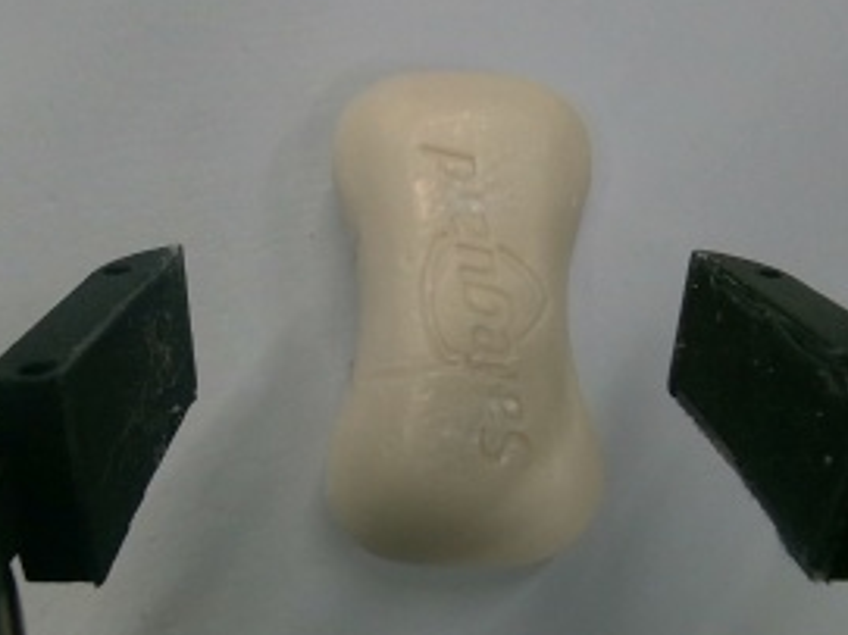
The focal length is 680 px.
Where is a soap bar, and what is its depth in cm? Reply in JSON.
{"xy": [467, 458], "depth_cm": 11.7}
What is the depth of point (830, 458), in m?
0.075
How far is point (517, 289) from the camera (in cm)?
12.1
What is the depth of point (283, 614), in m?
0.140
